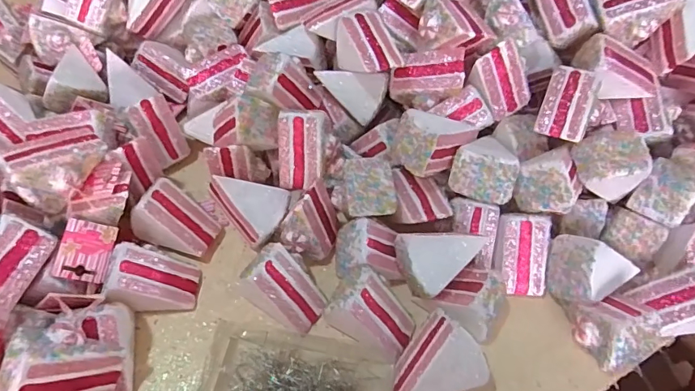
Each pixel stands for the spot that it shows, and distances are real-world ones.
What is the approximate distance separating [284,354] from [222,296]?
0.10 metres

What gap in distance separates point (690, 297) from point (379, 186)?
350mm

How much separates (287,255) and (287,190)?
94mm

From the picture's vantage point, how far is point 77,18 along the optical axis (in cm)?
62.7

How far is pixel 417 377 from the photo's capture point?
0.41 meters

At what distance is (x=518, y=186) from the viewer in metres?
0.51

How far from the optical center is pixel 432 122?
48.8cm

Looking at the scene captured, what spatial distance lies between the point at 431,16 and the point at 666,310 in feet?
1.36

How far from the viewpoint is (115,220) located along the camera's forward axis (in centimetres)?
48.9

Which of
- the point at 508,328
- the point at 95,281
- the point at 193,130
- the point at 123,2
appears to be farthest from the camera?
the point at 123,2

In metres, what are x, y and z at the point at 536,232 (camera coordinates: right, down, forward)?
(0.213, 0.042, 0.511)

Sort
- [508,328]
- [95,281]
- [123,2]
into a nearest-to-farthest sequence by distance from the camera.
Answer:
[95,281]
[508,328]
[123,2]

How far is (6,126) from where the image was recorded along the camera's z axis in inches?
20.72

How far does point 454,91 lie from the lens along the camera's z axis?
528 millimetres

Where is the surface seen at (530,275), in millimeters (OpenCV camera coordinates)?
(208, 91, 516)

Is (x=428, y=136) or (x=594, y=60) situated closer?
(x=428, y=136)

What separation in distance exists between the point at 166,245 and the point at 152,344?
0.345 feet

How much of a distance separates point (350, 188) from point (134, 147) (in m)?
0.25

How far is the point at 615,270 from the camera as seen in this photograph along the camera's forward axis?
1.594 ft

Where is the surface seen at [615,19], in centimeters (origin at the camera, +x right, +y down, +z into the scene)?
(33.0, -21.6, 55.9)

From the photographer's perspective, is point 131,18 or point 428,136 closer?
point 428,136

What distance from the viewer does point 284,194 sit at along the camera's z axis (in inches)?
20.46
